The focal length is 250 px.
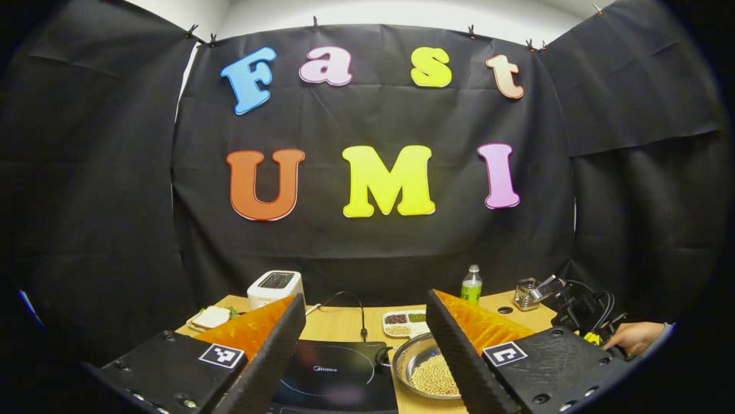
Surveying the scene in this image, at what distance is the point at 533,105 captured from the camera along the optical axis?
0.858 metres

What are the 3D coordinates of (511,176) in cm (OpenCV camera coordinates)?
(57.4, -12.8, 86.1)

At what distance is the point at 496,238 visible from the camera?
2.833ft

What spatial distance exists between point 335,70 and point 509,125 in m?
0.777

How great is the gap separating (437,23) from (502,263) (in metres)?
1.364

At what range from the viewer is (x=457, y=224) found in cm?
87.1

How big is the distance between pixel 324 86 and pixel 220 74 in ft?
1.682

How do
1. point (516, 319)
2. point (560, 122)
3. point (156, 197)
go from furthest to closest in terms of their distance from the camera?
1. point (560, 122)
2. point (156, 197)
3. point (516, 319)

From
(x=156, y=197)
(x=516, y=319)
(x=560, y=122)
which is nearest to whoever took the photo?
(x=516, y=319)

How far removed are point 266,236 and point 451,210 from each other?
69.1 centimetres

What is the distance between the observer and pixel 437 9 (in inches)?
36.70

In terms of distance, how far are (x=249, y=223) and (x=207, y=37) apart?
1181 millimetres

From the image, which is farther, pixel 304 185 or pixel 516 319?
pixel 304 185

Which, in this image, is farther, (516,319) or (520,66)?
(520,66)

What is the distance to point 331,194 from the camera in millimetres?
865

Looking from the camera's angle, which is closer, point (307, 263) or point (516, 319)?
point (516, 319)

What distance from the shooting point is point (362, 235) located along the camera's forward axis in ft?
2.857

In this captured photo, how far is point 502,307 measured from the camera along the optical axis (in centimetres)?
64.5

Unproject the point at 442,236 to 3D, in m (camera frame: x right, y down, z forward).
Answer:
(0.274, 0.124, 0.874)

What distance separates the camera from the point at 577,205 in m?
0.827

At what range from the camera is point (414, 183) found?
2.881 ft

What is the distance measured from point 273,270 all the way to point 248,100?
77.4 centimetres

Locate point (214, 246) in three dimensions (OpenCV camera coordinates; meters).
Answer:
(-0.593, 0.185, 0.827)
